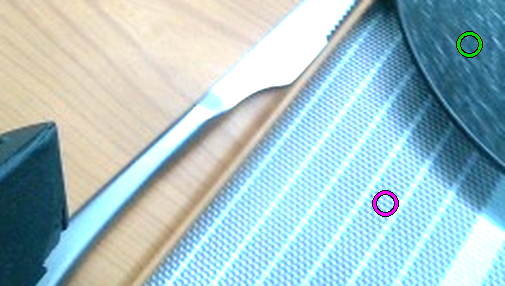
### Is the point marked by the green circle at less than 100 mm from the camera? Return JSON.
{"estimate": false}

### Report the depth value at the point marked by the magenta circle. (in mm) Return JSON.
{"estimate_mm": 178}

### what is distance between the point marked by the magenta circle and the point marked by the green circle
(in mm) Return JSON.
{"estimate_mm": 70}

